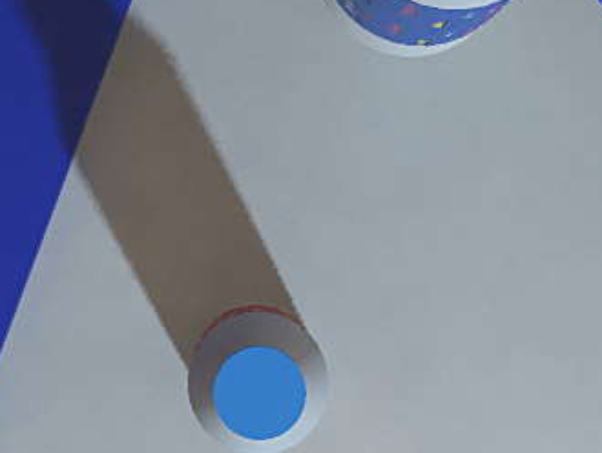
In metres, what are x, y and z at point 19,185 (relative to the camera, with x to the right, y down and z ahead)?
(-0.110, -0.016, 0.715)

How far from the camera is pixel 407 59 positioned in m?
0.732

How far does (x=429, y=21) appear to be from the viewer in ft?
2.017

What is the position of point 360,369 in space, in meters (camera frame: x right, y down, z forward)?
(0.023, 0.057, 0.730)

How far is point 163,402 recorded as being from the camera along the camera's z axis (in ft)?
2.387

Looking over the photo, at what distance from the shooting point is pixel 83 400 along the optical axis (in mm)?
727

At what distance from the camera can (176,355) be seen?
0.728 metres

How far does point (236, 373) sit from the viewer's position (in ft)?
1.955

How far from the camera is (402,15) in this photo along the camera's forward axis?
0.618 metres

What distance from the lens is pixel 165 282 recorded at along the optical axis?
72.8 centimetres

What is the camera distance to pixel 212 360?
0.622 m
